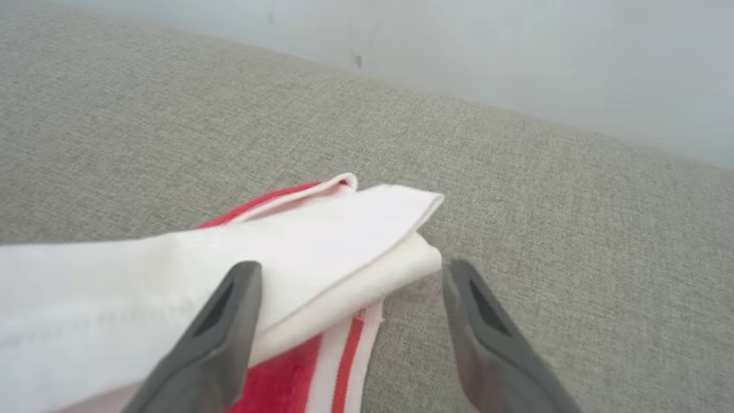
| lens-to-spot at (x=727, y=43) distance | 301 mm. |
| camera-to-spot at (x=664, y=192) distance | 198 mm. |
| more distant of the spot at (x=264, y=186) / the spot at (x=0, y=1) | The spot at (x=0, y=1). |
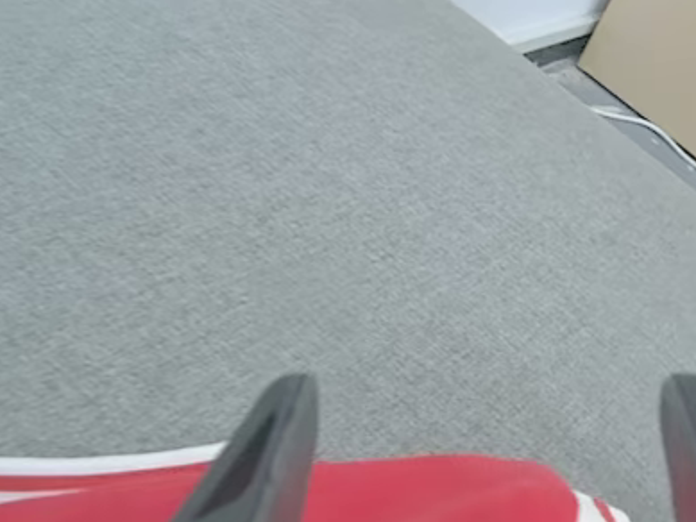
| lens-to-spot at (x=512, y=410) distance | 269 mm. |
| camera-to-spot at (x=530, y=124) distance | 417 mm. |
| more distant of the spot at (x=260, y=252) / the spot at (x=249, y=9) | The spot at (x=249, y=9). |
